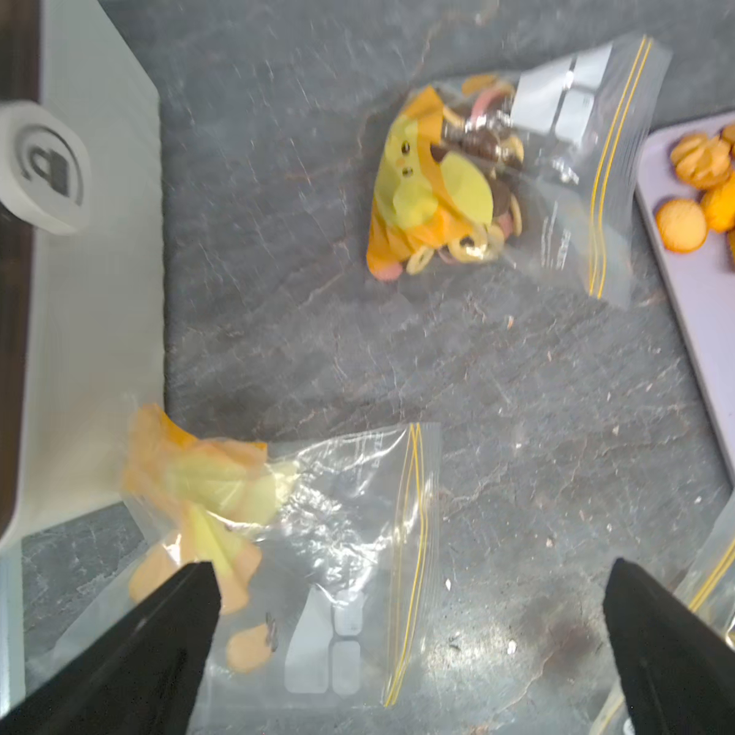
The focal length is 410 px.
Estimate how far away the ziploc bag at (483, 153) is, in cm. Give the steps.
Physical size ≈ 17.3 cm
Edges: (385, 143), (633, 170)
Apparent size = sqrt((633 - 385)^2 + (170 - 143)^2) = 249 px
Depth = focal length * physical size / apparent size = 410 * 17.3 / 249 = 28.5 cm
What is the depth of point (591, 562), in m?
0.30
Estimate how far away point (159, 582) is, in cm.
24.8
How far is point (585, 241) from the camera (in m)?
0.26
